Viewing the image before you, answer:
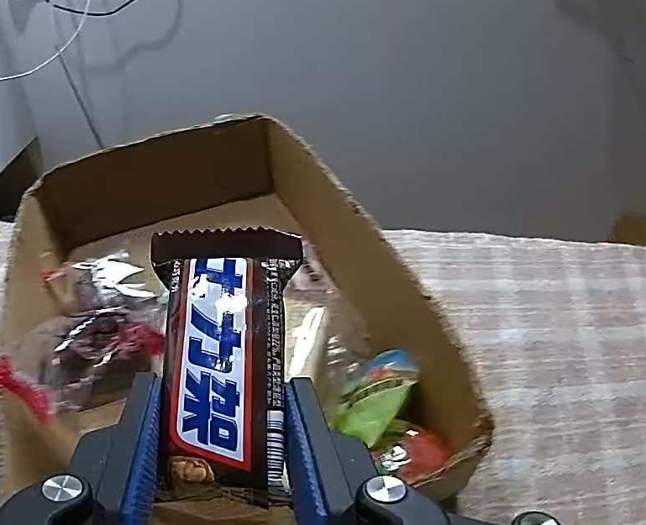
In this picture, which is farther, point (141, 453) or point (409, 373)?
point (409, 373)

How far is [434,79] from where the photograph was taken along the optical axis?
636mm

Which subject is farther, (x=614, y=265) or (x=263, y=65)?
(x=263, y=65)

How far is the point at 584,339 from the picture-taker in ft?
0.854

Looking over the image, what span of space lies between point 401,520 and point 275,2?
0.638 m

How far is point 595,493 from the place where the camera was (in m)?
0.196

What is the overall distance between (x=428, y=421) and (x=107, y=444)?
15.5 cm

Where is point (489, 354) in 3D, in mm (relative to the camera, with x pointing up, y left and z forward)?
(-47, -88, 258)

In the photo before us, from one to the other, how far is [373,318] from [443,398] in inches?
2.59

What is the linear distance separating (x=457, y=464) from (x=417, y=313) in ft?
0.239

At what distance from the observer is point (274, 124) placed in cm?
32.6

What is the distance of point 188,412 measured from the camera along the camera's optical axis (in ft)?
0.349

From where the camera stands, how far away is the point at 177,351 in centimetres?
11.4

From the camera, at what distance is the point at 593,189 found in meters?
0.707

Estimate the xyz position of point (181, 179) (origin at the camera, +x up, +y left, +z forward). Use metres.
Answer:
(0.056, 0.094, 0.335)

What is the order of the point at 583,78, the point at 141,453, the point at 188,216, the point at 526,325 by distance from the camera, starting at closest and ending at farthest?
the point at 141,453
the point at 526,325
the point at 188,216
the point at 583,78

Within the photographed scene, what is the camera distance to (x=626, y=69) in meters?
0.578

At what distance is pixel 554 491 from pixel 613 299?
0.132 metres

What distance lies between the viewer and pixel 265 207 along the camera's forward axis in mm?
347

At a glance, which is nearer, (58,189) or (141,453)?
(141,453)

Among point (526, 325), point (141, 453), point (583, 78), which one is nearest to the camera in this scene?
point (141, 453)

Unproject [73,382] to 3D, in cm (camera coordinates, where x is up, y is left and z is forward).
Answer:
(-4.5, 8.9, 16.9)

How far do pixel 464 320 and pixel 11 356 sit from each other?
223 mm
